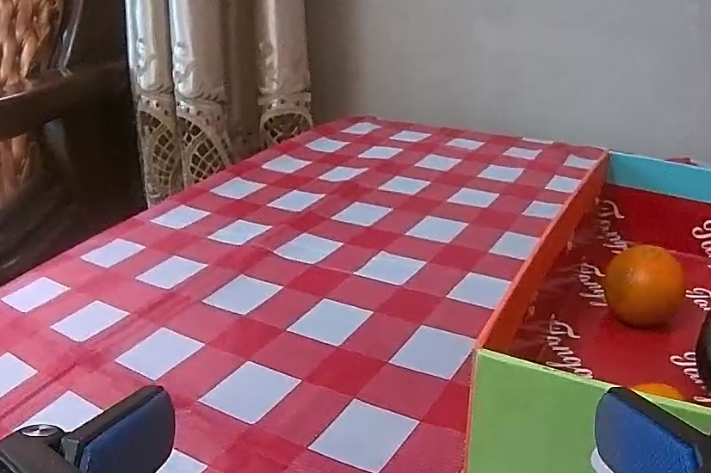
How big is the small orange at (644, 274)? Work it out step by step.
Real size ≈ 4.0 cm
Endpoints: (644, 244), (644, 328)
Size in pixels = 328 - 244 = 84 px
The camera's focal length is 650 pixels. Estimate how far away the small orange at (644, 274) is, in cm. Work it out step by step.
Depth = focal length * real size / size in pixels = 650 * 4.0 / 84 = 31.0 cm
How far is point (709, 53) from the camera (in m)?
0.535
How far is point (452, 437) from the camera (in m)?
0.239
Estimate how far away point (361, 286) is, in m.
0.346
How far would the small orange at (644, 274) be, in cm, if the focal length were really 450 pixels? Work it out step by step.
Depth = focal length * real size / size in pixels = 450 * 4.0 / 84 = 21.4 cm
